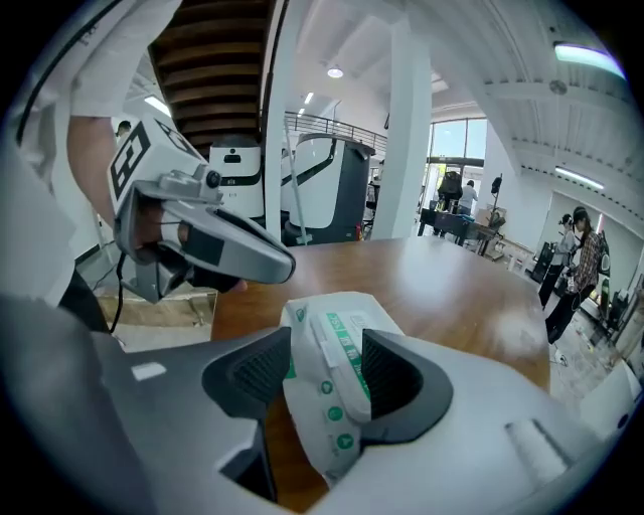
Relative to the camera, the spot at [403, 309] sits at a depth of 23 cm.
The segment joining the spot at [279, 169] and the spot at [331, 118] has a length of 725 cm.
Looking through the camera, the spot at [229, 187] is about 128 cm away.
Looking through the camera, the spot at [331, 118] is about 541 cm away.
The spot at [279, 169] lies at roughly 83 cm from the camera.
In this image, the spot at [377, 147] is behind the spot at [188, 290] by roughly 550 cm.
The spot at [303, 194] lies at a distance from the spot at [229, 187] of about 77 cm.
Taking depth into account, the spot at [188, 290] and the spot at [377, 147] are 845 cm apart.
